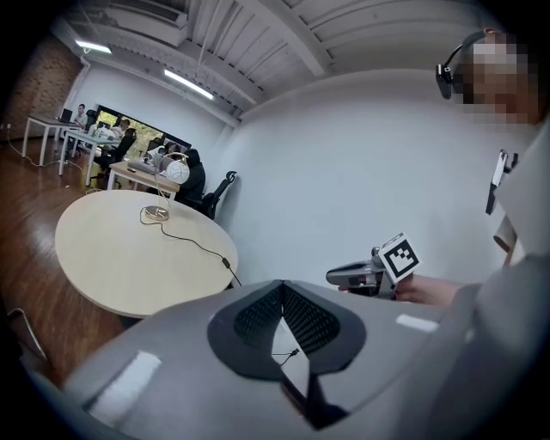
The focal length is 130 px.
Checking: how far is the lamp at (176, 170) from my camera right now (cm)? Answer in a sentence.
That's 53.1 centimetres.

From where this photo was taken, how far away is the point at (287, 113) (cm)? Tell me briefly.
Estimated at 144.8 centimetres.

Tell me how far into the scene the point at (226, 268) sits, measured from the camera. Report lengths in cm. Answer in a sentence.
It's roughly 58.0 centimetres from the lens.

